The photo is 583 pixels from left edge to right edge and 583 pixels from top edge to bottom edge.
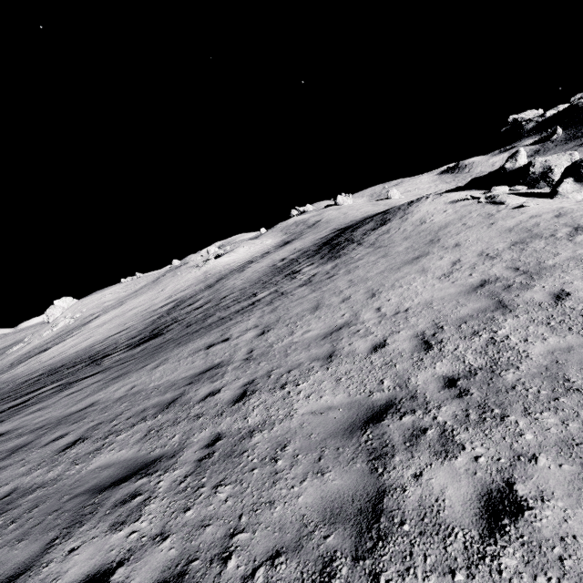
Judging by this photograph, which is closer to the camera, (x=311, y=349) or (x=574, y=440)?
(x=574, y=440)

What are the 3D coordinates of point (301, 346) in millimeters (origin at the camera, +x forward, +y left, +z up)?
(8156, -268, -1542)

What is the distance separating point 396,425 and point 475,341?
282 centimetres

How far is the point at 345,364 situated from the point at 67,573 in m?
5.04

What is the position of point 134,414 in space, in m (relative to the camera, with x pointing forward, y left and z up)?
(7.28, 3.93, -3.06)

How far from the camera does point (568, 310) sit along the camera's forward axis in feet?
19.1

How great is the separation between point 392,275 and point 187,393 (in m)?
8.29

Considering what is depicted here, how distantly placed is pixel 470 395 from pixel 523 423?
0.80m

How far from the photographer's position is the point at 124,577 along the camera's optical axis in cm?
297

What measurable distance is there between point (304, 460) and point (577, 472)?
113 inches

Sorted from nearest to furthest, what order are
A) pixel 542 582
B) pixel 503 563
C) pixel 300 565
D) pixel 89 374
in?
pixel 542 582 < pixel 503 563 < pixel 300 565 < pixel 89 374

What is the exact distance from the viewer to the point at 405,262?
481 inches

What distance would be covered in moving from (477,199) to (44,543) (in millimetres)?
22576

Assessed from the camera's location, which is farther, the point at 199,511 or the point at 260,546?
the point at 199,511

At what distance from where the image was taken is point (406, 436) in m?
3.86

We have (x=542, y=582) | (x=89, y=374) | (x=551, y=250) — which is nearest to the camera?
(x=542, y=582)

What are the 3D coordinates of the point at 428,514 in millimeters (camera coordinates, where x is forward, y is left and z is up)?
(2768, -1302, -2115)

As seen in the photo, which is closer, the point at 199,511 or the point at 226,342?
the point at 199,511

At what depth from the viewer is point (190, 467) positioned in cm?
451

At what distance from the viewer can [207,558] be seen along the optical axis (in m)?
2.92

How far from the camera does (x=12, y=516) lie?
4.57 m

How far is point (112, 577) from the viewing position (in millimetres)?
3008

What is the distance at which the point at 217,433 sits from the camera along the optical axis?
532 centimetres
